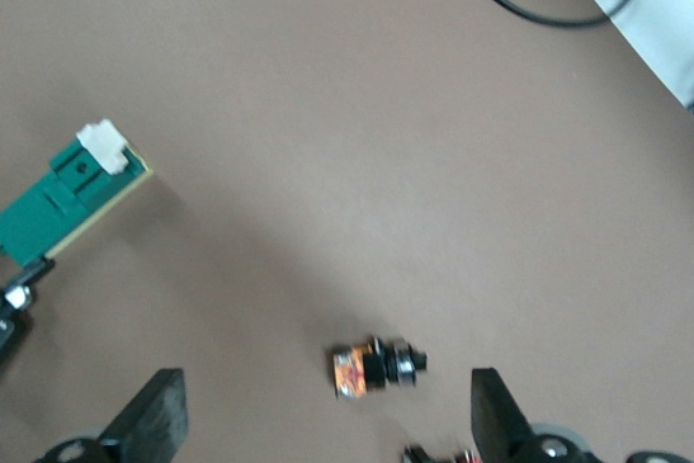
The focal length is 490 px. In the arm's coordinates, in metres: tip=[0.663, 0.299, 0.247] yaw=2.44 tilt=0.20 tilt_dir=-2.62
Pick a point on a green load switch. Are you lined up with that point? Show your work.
Green load switch: at (97, 170)
Going straight down, the gripper lands at: (325, 299)
Gap right in the image ≈ -0.169 m
Gap up in the image ≈ 0.104 m
Image right, in the arm's axes = (cos(yaw), sin(yaw)) = (cos(2.44), sin(2.44)) = (-0.764, 0.645)
Image up, in the arm's axes = (-sin(yaw), cos(yaw)) = (-0.645, -0.764)
Move = gap right * image right + gap up * image up = -0.169 * (-0.764, 0.645) + 0.104 * (-0.645, -0.764) = (0.062, -0.188) m
Target = tip + move = (0.663, 0.299) + (0.062, -0.188) = (0.725, 0.111) m
Length of the move = sqrt(0.062^2 + (-0.188)^2) = 0.198 m
Lined up (within 0.02 m)? 0.198 >= 0.02, so no
